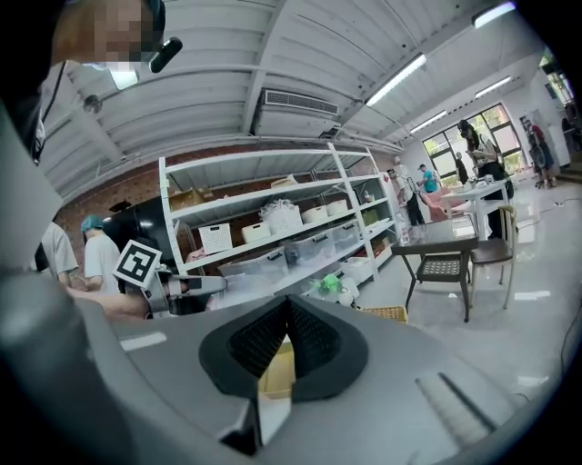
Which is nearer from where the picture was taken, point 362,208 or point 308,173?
point 362,208

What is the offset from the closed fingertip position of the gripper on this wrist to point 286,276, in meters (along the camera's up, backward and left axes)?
(-0.394, -1.167, 0.006)

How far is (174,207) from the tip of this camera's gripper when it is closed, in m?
1.243

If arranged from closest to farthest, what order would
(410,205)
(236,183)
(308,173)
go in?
(236,183) < (308,173) < (410,205)

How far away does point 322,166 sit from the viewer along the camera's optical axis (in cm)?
213.4

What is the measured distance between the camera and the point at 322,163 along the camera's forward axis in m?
2.026

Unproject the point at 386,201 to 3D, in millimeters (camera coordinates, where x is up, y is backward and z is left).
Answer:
(498, -2074, -1713)

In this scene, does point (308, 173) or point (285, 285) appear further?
point (308, 173)

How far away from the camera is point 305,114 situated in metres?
1.705

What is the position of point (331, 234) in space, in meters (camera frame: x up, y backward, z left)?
(-0.052, -1.394, -0.448)

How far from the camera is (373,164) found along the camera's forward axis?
205.7 cm

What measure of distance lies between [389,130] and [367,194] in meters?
2.830

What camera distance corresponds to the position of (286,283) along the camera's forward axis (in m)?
1.160

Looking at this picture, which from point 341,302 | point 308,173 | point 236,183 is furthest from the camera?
point 308,173

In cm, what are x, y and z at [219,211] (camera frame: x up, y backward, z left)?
(18.8, -130.5, 69.4)

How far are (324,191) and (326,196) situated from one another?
0.280 meters

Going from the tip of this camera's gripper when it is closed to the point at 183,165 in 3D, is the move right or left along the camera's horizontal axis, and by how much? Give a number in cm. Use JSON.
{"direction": "left", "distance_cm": 89.4}

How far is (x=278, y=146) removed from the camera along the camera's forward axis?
2.106m

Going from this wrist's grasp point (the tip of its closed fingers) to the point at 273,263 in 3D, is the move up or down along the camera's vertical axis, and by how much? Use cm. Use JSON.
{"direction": "down", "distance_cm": 24.0}

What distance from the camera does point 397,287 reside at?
4.110 feet

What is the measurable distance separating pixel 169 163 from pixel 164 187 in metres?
0.982

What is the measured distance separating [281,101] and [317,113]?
72.3 centimetres

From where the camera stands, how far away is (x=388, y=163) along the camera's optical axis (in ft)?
11.856

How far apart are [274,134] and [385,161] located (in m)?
3.699

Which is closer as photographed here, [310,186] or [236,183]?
[310,186]

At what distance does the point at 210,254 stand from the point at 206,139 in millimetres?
1576

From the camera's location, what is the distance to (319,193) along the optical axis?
2.098 meters
